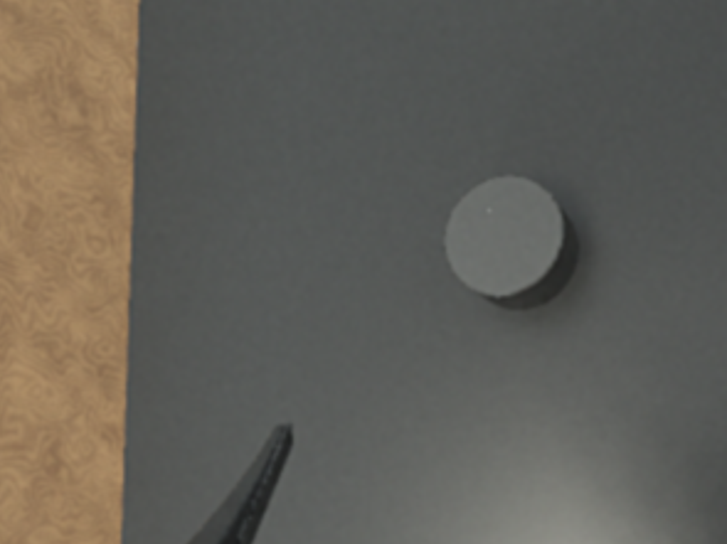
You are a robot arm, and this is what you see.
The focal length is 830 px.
Q: Which is the far one, the cylinder at (511, 242) or the surface at (242, 316)?
A: The surface at (242, 316) is the farther one.
Q: what is distance between the surface at (553, 535) and the surface at (378, 424)
Give it in centimetres.
A: Roughly 7.8 centimetres in a straight line.
Q: Please tell me the depth of the surface at (553, 535) as seen from the camera. Give it in centimetres.
A: It's about 26.8 centimetres away.
Q: Is the surface at (666, 432) more remote from the camera than the surface at (99, 537)?
A: No.
Q: Guess how far the surface at (378, 424) is from the lens. Give it in centimetres.
A: The camera is 30.9 centimetres from the surface at (378, 424).
Q: Is the surface at (287, 16) in front of the surface at (48, 350), as seen from the camera?
A: Yes.
Q: How far is the cylinder at (511, 242) to the surface at (287, 16)? Give it in centimetres.
A: They're about 16.2 centimetres apart.
Q: Compute the norm of the vector from the surface at (242, 316) to the surface at (99, 537). Give it in centimetres.
A: They're about 52.4 centimetres apart.
